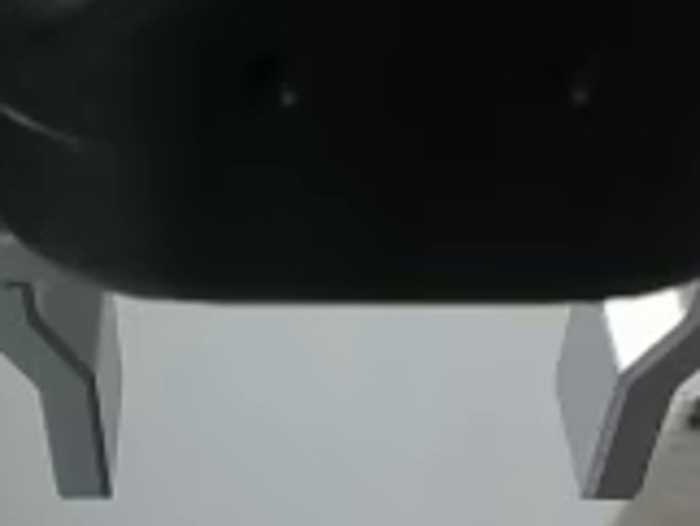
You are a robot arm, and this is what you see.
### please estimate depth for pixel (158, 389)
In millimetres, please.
1537 millimetres

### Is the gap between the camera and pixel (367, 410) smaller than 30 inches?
no

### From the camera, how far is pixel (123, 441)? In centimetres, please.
157.1 centimetres

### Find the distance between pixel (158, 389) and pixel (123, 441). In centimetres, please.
9.0 centimetres

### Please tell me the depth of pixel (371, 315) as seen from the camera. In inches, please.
55.6 inches

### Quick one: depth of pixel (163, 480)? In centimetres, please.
156.5 centimetres

